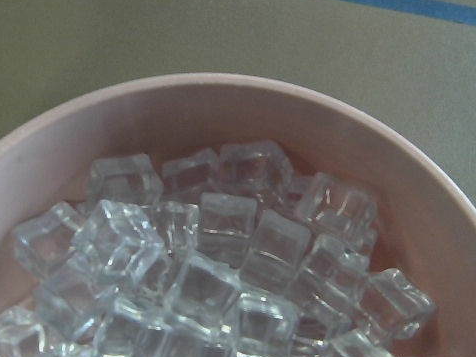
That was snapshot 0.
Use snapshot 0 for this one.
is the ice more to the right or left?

Left.

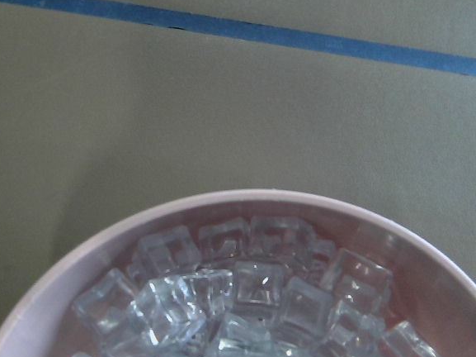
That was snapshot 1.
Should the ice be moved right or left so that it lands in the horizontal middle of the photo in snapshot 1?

Left.

